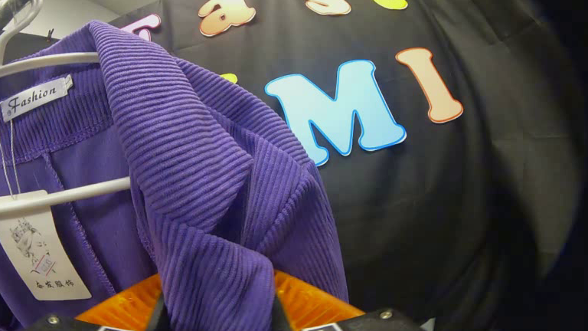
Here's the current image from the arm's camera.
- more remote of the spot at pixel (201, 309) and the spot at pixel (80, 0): The spot at pixel (80, 0)
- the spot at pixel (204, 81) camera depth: 0.127 m
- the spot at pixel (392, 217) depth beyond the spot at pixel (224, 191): 0.564 m
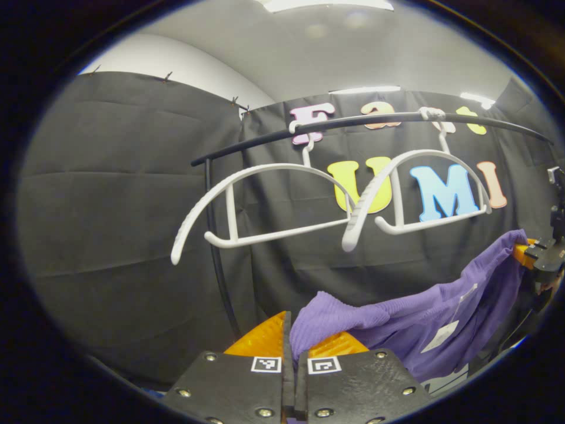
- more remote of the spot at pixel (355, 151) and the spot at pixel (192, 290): The spot at pixel (355, 151)
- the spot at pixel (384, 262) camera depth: 0.730 m
